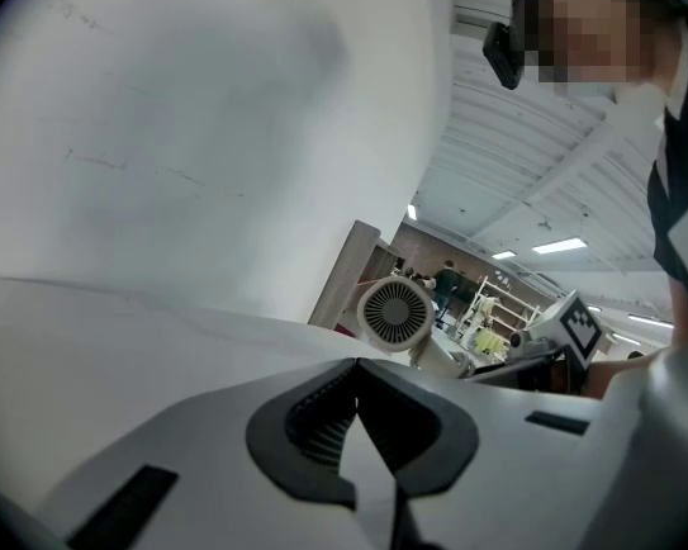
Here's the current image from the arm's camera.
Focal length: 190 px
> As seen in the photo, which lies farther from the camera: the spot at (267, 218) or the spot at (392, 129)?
the spot at (392, 129)
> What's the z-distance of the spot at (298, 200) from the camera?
about 19.4 inches
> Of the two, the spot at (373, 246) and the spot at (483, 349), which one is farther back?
the spot at (483, 349)
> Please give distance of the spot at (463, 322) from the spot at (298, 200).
about 199.2 inches
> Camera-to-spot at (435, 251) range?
about 185.0 inches
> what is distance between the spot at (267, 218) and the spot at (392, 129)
about 27.1 inches
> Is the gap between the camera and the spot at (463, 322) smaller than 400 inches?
yes
